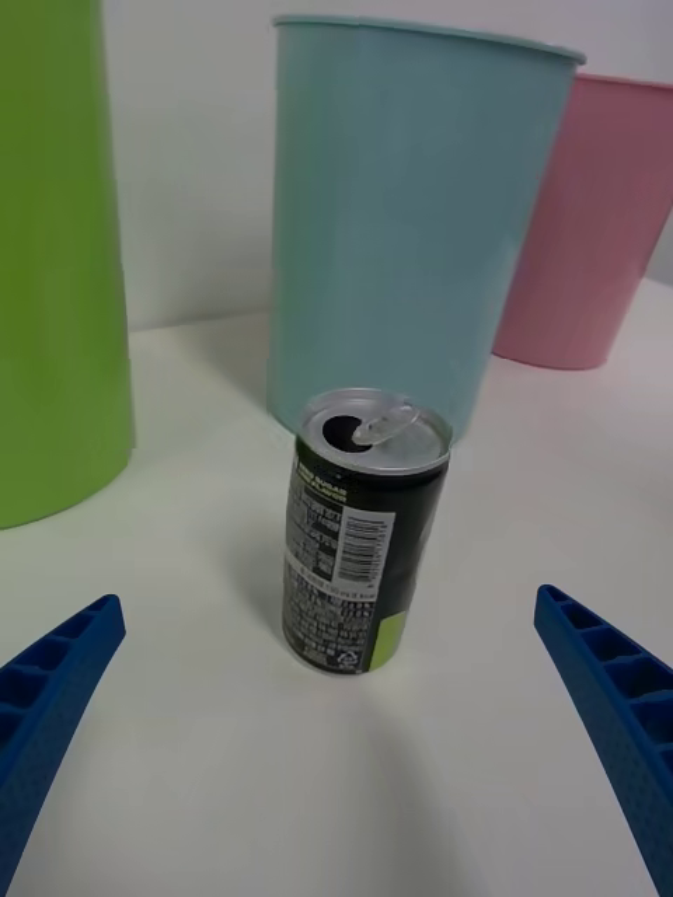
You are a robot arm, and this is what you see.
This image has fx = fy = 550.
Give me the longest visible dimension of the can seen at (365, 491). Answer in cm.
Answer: 11.0 cm
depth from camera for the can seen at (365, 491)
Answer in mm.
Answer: 167 mm
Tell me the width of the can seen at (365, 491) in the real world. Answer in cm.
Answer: 4.9 cm
